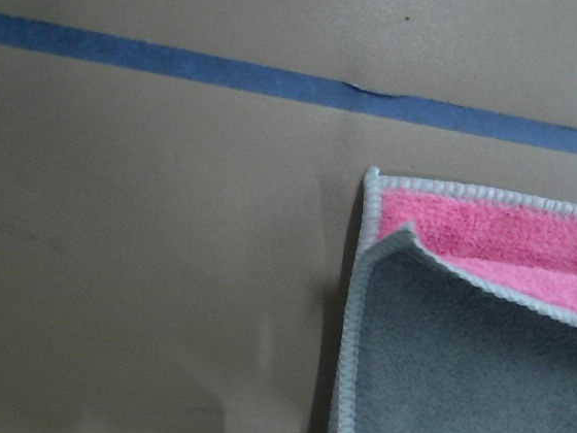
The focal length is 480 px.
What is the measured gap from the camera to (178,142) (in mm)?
162

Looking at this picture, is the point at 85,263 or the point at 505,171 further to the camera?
the point at 505,171

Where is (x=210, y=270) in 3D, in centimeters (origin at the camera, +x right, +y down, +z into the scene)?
(-2.6, 1.8, 16.3)

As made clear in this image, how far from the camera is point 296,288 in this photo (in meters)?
0.168

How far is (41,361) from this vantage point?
0.501 ft

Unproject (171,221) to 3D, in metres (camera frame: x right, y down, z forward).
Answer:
(-0.039, 0.002, 0.161)

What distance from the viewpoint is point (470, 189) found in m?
0.178

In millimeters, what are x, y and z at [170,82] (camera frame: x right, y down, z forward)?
(-40, -45, 162)

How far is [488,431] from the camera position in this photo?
0.174 m

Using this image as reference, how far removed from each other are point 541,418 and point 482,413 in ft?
0.080

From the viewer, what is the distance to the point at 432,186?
0.175 meters

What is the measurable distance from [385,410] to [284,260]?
0.063 meters

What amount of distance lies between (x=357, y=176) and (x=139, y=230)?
0.256ft

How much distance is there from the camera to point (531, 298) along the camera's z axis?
0.172 metres

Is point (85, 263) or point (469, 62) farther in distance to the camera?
point (469, 62)

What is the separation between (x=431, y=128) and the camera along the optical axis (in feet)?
0.589

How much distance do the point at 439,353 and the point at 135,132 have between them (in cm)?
13.0

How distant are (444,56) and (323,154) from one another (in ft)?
0.200

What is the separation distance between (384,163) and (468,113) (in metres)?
0.039

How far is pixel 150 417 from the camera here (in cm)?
15.8

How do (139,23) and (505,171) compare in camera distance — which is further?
(505,171)
